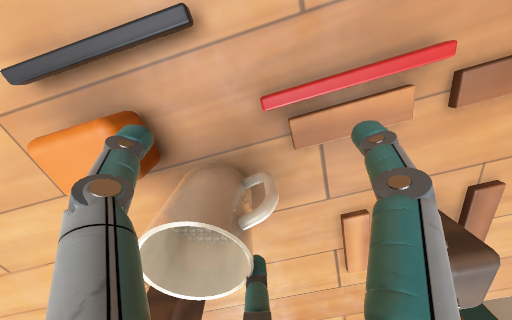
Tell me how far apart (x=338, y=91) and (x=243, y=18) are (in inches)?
4.24

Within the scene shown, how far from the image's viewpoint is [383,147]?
8.5cm

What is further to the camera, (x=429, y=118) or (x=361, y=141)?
(x=429, y=118)

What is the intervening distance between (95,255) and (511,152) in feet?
1.236

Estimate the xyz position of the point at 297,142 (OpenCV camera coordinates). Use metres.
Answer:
(0.043, -0.018, 0.189)

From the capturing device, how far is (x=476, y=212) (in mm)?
235

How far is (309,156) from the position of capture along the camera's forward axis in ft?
0.679

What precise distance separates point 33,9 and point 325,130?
0.269m

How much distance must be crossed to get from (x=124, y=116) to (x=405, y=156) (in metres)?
0.201

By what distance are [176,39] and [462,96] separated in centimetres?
26.9

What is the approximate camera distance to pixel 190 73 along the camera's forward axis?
6.60 inches

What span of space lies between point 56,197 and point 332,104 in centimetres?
34.4

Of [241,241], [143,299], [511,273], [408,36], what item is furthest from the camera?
[511,273]

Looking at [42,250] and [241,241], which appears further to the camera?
[42,250]

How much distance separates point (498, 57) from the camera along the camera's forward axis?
0.547 feet

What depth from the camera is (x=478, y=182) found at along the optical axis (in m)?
0.227

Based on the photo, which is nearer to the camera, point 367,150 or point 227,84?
point 367,150

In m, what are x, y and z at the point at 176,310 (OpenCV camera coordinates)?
(-0.101, 0.192, 0.230)

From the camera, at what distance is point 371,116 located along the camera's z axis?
0.178 metres

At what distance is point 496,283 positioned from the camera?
322 mm

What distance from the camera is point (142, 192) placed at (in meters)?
0.224

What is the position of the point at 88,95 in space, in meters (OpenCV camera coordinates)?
(-0.162, -0.062, 0.174)

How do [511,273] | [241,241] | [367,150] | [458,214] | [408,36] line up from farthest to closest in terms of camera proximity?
[511,273] > [458,214] > [408,36] > [241,241] > [367,150]
